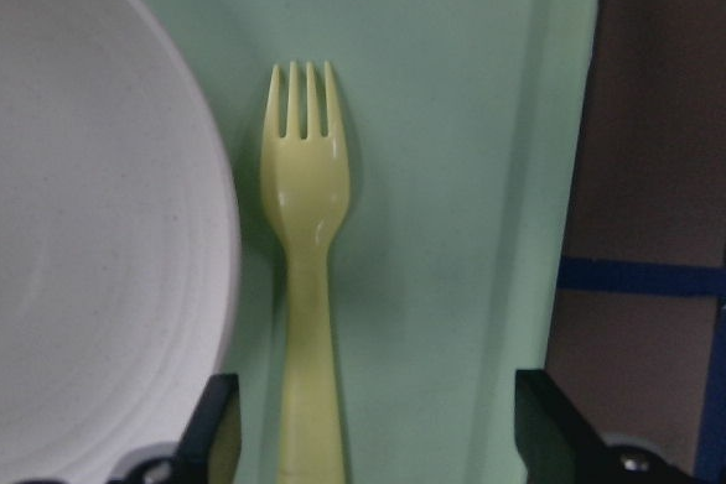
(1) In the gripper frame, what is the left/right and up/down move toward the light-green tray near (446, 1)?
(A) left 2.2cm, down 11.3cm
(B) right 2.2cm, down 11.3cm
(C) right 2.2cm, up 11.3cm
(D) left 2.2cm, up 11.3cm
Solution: (C) right 2.2cm, up 11.3cm
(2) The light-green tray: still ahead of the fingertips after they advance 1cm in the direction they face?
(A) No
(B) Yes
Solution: (B) Yes
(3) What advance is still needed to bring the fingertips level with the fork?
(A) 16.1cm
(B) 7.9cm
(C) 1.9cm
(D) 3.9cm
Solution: (C) 1.9cm
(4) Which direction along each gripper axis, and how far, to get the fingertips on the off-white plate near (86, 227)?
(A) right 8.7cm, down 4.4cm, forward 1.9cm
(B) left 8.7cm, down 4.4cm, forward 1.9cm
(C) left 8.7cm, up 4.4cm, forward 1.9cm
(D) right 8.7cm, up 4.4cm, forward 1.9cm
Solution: (C) left 8.7cm, up 4.4cm, forward 1.9cm
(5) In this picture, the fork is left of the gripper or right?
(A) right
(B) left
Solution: (B) left
